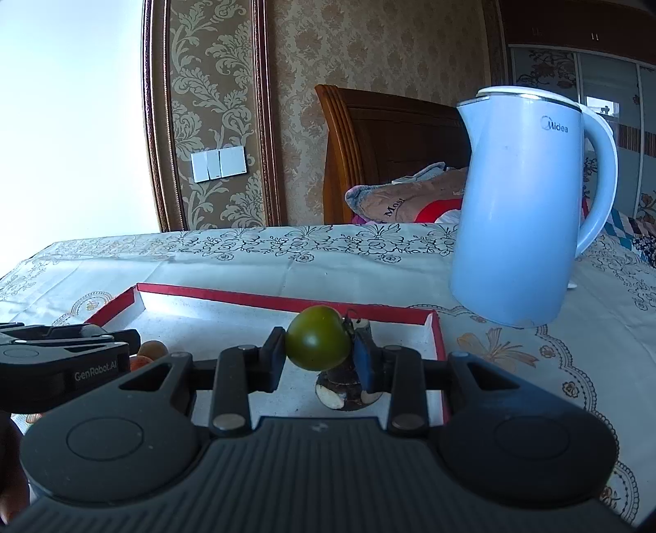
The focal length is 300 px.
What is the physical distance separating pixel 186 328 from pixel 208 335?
1.18 inches

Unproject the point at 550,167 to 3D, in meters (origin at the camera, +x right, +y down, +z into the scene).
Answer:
(0.208, -0.082, 0.206)

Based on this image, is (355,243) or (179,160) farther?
(179,160)

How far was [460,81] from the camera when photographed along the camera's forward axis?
1.697 m

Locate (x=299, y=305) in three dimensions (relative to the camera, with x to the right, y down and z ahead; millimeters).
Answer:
(-17, 41, 269)

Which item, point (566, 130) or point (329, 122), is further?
point (329, 122)

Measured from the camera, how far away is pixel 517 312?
257 millimetres

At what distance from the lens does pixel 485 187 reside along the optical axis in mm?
258

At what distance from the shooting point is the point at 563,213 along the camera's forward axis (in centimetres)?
21.8

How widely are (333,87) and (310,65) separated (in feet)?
0.410

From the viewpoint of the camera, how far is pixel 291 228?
545 mm

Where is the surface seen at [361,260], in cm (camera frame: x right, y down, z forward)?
(5.8, 0.2, 41.1)

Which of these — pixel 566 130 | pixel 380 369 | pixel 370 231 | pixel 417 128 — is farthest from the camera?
pixel 417 128

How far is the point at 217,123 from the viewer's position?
2.710 feet

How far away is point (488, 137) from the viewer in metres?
0.240

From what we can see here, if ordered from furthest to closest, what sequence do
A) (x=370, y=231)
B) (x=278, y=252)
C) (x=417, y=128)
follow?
(x=417, y=128)
(x=370, y=231)
(x=278, y=252)

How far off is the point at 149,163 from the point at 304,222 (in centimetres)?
64.4

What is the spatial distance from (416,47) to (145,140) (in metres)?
1.482

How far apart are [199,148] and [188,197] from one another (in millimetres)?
150

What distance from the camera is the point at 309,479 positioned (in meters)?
0.041

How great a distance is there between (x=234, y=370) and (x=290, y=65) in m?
1.151

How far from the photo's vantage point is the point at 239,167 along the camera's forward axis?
0.914 m

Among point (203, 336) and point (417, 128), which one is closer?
point (203, 336)
